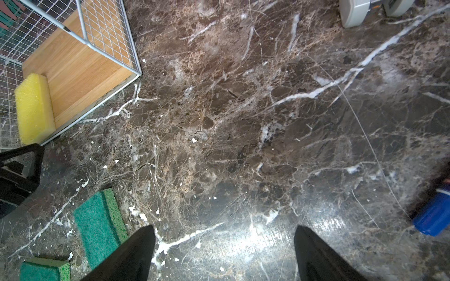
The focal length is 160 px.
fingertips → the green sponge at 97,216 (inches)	10.1
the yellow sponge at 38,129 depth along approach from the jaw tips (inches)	8.5
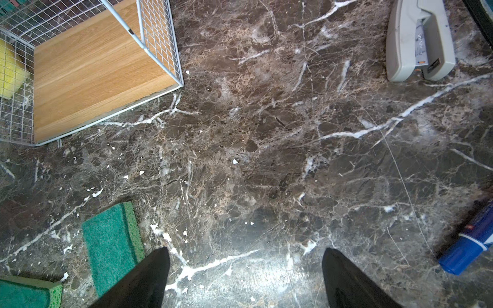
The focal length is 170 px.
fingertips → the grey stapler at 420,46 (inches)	10.8
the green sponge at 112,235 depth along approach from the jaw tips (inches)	4.2
